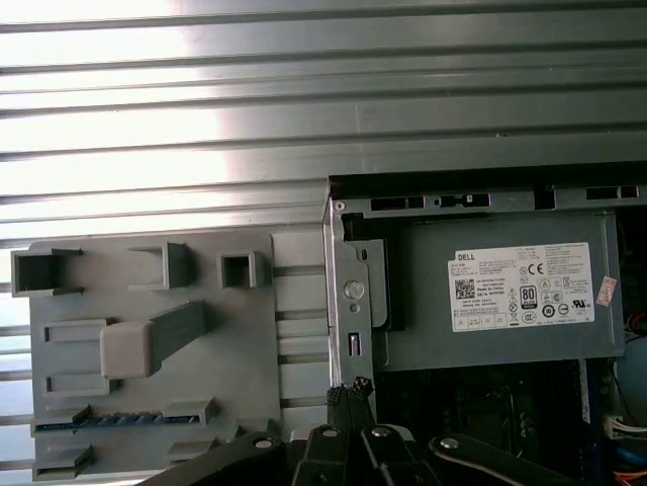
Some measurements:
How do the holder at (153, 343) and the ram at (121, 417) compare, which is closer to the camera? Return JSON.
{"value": "holder"}
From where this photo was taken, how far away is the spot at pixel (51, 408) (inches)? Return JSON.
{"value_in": 13.8}
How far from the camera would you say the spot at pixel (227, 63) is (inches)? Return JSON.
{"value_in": 14.6}
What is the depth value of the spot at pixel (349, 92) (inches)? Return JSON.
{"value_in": 14.6}
